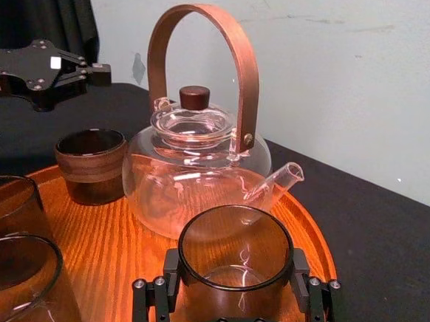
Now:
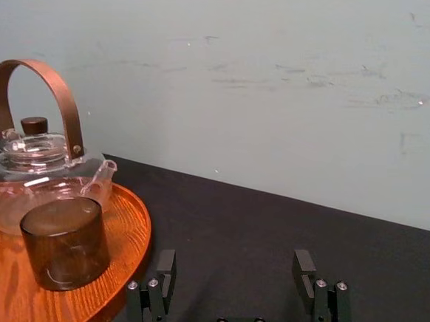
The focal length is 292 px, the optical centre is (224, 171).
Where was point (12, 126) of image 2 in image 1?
[165, 94]
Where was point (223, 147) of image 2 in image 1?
[425, 150]
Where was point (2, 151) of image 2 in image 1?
[153, 125]
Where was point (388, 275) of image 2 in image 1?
out of view
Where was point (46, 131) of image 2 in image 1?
[207, 107]
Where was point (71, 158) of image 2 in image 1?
[238, 150]
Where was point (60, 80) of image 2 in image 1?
[243, 35]
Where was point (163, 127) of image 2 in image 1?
[331, 109]
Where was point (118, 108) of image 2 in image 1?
[272, 77]
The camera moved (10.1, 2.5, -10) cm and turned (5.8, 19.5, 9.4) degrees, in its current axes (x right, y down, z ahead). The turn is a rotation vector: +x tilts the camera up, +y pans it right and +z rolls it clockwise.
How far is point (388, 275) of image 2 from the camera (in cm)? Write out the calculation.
Same point in image 1: out of view, so can't triangulate
Estimated depth ≈ 29.0 cm
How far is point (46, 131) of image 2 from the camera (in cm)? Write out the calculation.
Same point in image 1: (207, 107)
Lens distortion: small
Without the rotation = (207, 107) rotated by (-5.8, -19.5, -9.4) degrees = (94, 146)
Parallax in x = 94 − 46 = 48 px
Pixels from centre = 94 − 224 = -130 px
Depth = (focal length × move right − pixels from centre × move ahead) ÷ parallax = (292 × 10.1 − (-130) × (-10)) ÷ 48 = (2949.2 − 1300) ÷ 48 = 1649.2 ÷ 48 = 34.4 cm
